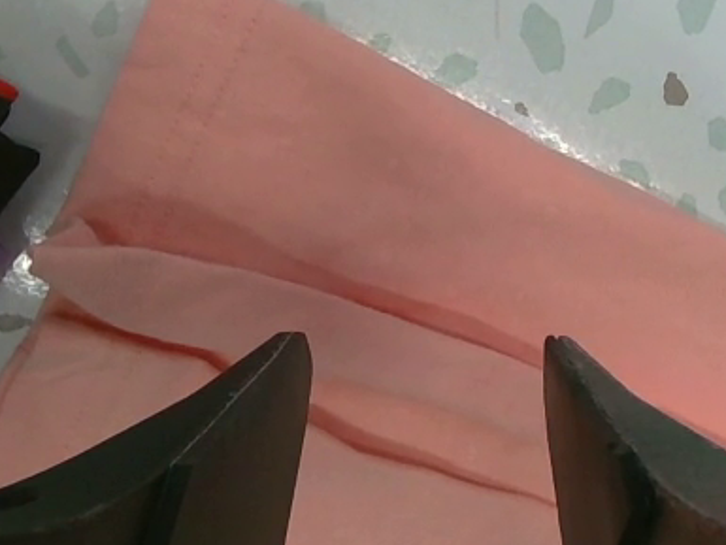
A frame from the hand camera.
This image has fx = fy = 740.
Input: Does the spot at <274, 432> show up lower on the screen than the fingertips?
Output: yes
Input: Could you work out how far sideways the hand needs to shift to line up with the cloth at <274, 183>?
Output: 0.044 m left
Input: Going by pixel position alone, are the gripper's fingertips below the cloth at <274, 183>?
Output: yes
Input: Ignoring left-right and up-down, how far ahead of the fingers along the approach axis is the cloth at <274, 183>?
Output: 0.063 m
